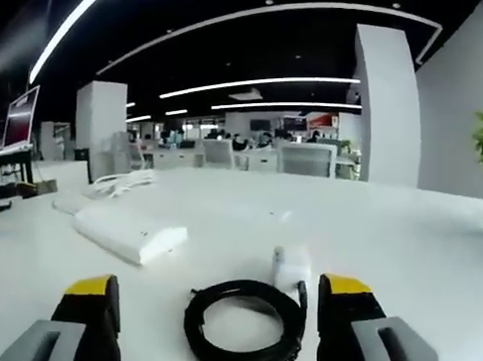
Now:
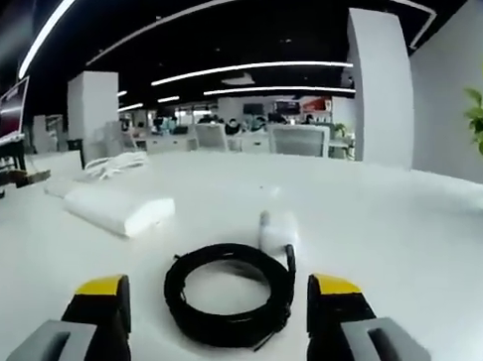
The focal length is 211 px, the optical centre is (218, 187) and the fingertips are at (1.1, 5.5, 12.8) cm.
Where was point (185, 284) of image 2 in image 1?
[204, 320]
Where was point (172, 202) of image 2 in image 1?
[185, 231]
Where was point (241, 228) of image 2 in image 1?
[254, 260]
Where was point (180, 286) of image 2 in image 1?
[199, 322]
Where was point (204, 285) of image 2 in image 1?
[221, 320]
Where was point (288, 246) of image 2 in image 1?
[300, 282]
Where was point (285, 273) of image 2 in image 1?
[297, 309]
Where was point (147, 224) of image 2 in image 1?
[160, 252]
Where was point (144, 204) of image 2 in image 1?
[159, 232]
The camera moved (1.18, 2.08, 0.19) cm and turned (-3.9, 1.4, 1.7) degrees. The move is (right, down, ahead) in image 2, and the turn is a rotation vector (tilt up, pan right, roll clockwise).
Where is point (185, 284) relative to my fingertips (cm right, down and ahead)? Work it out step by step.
Match in image 1: (204, 320)
Lens distortion: significant, but it mostly cancels in the depth
Without the rotation = (204, 320) rotated by (3.9, -1.4, -1.7) degrees = (203, 301)
Parallax in x = 203 - 185 = 18 px
Pixels from centre = 203 - 218 = -15 px
Depth = (focal length * move right - pixels from centre * move ahead) / parallax = (211 * 1.18 - (-15) * 0.19) / 18 = (248.98 - (-2.85)) / 18 = 251.83 / 18 = 14.0 cm
Right of the camera: about -2.4 cm
Down from the camera: about 7.1 cm
Offset = (right, down, depth) - fingertips = (-2.4, 7.1, 14.0) - (1.1, 5.5, 12.8) = (-3.5, 1.6, 1.2) cm
Between the fingers? maybe
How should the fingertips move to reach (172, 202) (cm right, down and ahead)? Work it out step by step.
Match in image 1: (185, 231)
Lens distortion: small
Without the rotation = (185, 231) rotated by (3.9, -1.4, -1.7) degrees = (181, 217)
Parallax in y = 217 - 202 = 15 px
Pixels from centre = 217 - 187 = 30 px
Depth = (focal length * move down - pixels from centre * move ahead) / parallax = (211 * 2.08 - 30 * 0.19) / 15 = (438.88 - 5.7) / 15 = 433.18 / 15 = 28.9 cm
Right of the camera: about -6.4 cm
Down from the camera: about 2.2 cm
Offset = (right, down, depth) - fingertips = (-6.4, 2.2, 28.9) - (1.1, 5.5, 12.8) = (-7.5, -3.3, 16.1) cm
Between the fingers? no
